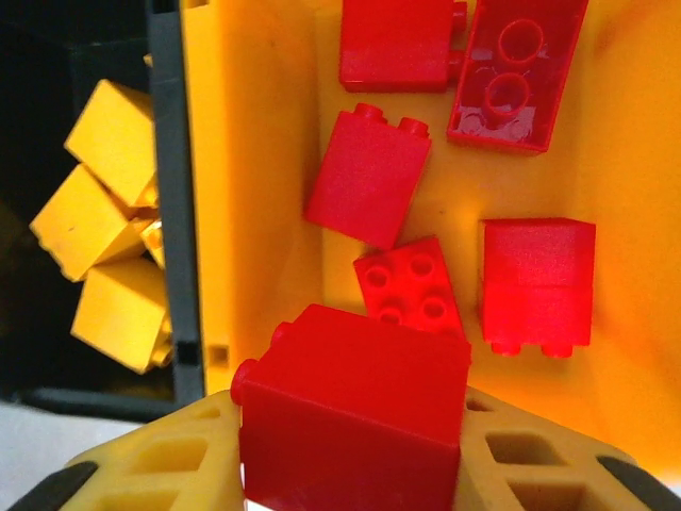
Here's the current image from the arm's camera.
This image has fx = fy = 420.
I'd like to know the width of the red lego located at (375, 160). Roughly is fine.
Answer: 3 cm
